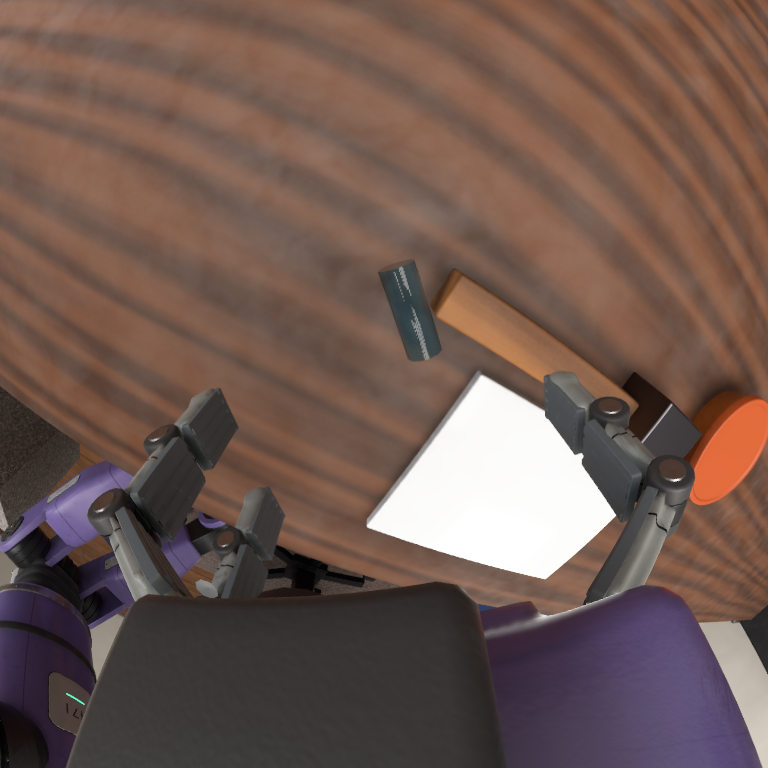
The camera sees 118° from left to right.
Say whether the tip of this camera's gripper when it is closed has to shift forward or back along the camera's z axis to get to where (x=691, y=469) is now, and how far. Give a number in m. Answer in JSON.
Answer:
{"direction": "back", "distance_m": 0.078}

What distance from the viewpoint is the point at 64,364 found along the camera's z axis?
0.773ft

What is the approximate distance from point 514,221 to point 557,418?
12.9 cm

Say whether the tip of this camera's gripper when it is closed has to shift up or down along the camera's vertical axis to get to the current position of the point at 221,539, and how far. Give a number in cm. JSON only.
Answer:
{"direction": "down", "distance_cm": 4.6}

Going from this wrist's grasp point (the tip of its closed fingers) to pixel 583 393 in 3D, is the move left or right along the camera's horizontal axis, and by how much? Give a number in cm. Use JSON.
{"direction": "right", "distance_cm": 6.8}

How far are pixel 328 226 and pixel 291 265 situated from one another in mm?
32

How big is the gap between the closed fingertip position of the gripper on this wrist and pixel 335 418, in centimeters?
11.2

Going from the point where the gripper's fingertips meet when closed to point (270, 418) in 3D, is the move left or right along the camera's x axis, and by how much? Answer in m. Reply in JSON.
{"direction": "left", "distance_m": 0.086}

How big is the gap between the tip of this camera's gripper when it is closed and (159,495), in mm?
94

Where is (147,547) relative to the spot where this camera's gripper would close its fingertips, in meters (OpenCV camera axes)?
(-0.058, 0.018, -0.086)

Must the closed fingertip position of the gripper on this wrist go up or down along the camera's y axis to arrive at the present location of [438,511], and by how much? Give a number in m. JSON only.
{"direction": "down", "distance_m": 0.084}

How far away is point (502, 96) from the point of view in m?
0.165

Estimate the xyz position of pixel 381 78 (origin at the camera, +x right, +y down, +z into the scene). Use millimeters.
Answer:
(-1, -173, 162)

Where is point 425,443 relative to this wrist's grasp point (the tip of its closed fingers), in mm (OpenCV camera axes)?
(26, 24, 113)

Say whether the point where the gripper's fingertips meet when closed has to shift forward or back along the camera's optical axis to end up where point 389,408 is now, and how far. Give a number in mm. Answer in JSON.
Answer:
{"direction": "forward", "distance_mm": 102}

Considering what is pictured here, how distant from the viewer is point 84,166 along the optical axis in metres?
0.169

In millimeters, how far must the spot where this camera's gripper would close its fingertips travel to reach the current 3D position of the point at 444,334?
100

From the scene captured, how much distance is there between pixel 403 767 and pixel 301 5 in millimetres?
278

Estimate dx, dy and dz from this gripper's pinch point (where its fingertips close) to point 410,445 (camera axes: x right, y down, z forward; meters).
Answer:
(0.015, 0.026, 0.116)

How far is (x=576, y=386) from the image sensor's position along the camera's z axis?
0.128 meters
